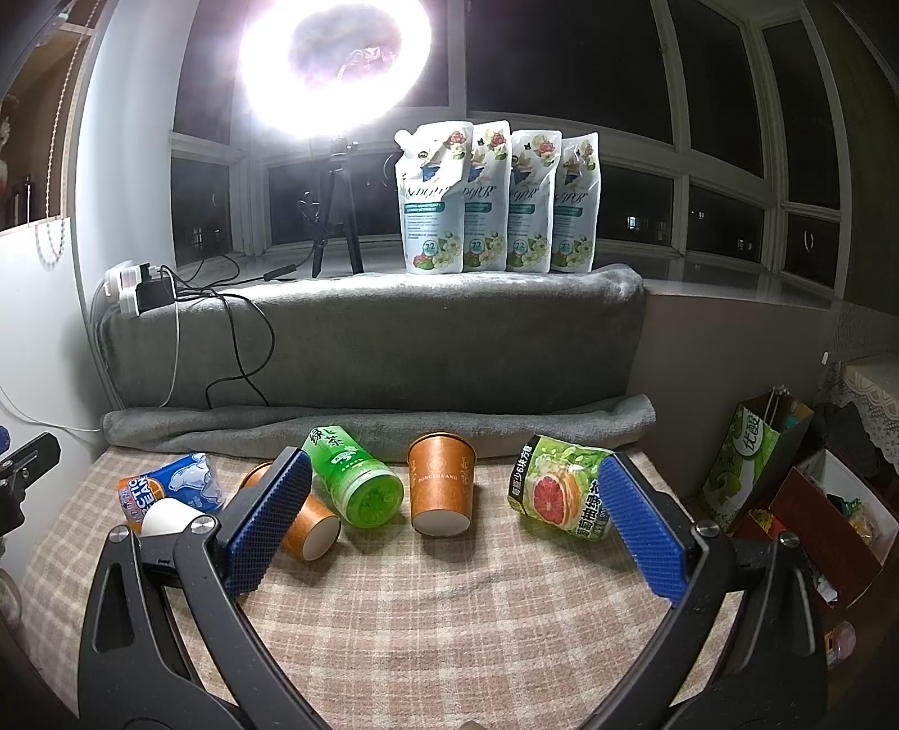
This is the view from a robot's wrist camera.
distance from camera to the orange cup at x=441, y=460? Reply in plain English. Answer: Close to 30.5 cm.
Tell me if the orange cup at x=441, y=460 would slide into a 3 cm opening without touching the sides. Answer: no
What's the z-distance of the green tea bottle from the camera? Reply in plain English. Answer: I'd estimate 27.8 cm.
